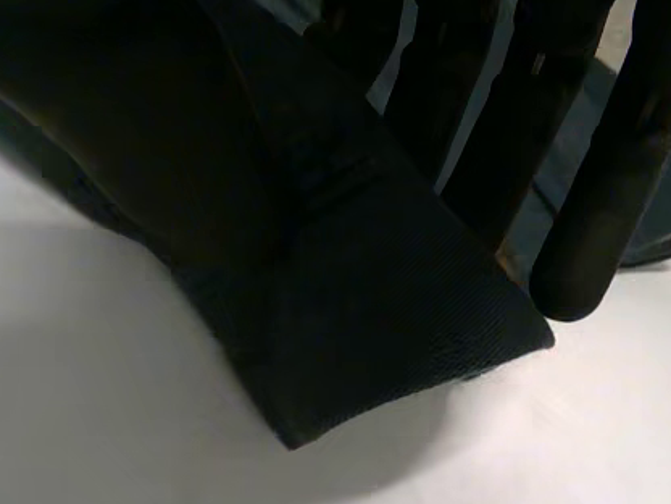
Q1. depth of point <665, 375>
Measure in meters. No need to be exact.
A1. Around 0.28 m.

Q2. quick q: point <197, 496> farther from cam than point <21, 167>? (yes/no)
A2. no

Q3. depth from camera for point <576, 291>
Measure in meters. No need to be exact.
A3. I'd say 0.13 m.

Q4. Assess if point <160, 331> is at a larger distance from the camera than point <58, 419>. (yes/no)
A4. yes

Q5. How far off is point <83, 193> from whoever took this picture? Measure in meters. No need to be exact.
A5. Close to 0.14 m.

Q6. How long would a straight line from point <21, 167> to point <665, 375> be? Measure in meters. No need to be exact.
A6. Around 0.27 m.

